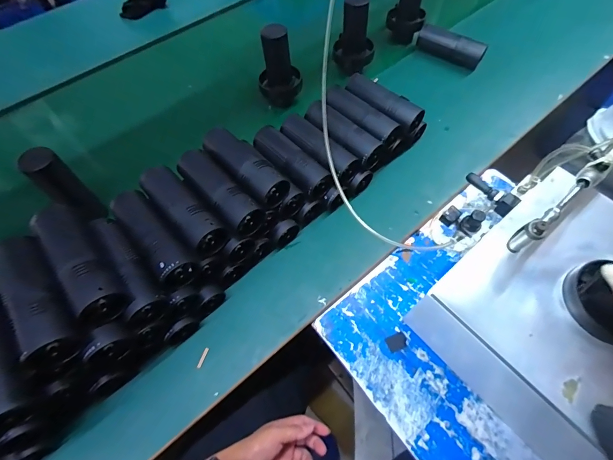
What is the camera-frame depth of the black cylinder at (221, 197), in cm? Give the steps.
Edge pixels: (183, 154), (257, 229)
Real size parallel to the image plane ≈ 16.1 cm
Size in pixels = √((257 - 183)² + (229 - 154)²) = 105 px
Focal length ≈ 330 px
Depth = focal length · real size / size in pixels = 330 · 16.1 / 105 = 50.6 cm
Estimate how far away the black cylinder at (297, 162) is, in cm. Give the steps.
Edge pixels: (259, 130), (326, 191)
Real size parallel to the image plane ≈ 16.5 cm
Size in pixels = √((326 - 259)² + (191 - 130)²) = 91 px
Depth = focal length · real size / size in pixels = 330 · 16.5 / 91 = 59.8 cm
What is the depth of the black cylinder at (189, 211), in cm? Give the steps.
Edge pixels: (145, 171), (218, 251)
Real size parallel to the image plane ≈ 15.9 cm
Size in pixels = √((218 - 145)² + (251 - 171)²) = 108 px
Depth = focal length · real size / size in pixels = 330 · 15.9 / 108 = 48.6 cm
